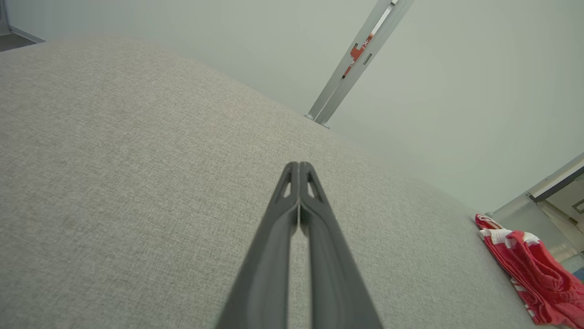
Query: I'd like the distance from the camera to the spot at pixel x=193, y=60.
A: 399 millimetres
B: 242 millimetres
Result: A
Query: I want to know how far the spot at pixel x=78, y=206 is from the camera.
A: 152 millimetres
B: 106 millimetres
Result: A
Query: What's the range from the camera to the spot at pixel x=195, y=39?
A: 1442 millimetres
B: 298 millimetres
C: 656 millimetres
Result: C
Query: Which one is closer to the lens, the spot at pixel x=371, y=140 or the spot at pixel x=170, y=98, in this image?
A: the spot at pixel x=371, y=140
B: the spot at pixel x=170, y=98
Result: B
